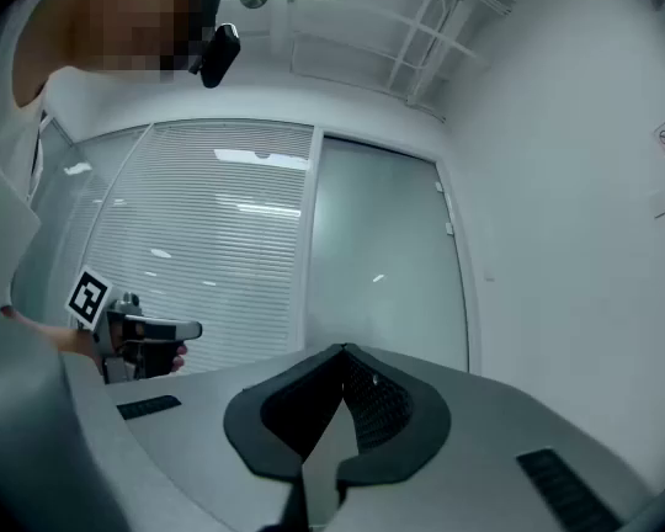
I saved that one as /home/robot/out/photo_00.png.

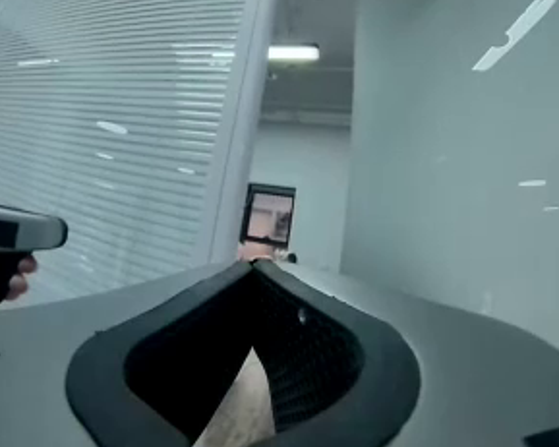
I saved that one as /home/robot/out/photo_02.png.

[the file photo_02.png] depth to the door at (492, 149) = 20 inches
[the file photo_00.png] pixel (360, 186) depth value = 41 inches
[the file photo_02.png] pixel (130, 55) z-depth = 23 inches
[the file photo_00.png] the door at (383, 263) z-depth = 36 inches
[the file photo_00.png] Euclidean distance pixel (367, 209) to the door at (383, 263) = 13 inches
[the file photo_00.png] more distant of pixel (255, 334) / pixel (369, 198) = Pixel (369, 198)
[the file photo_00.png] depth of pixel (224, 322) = 26 inches
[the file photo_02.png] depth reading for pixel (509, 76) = 20 inches
